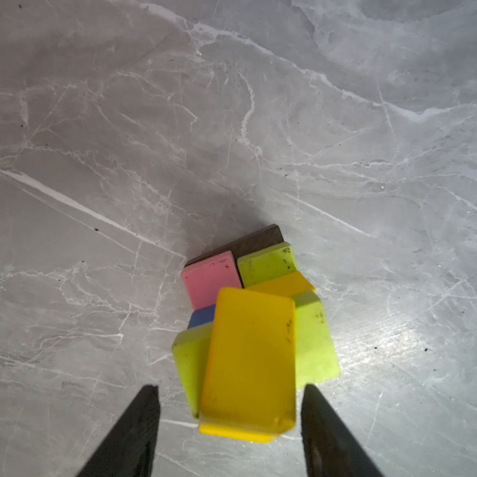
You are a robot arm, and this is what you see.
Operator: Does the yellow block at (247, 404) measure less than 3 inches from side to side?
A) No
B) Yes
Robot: B
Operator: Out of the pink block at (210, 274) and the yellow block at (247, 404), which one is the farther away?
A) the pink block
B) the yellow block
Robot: A
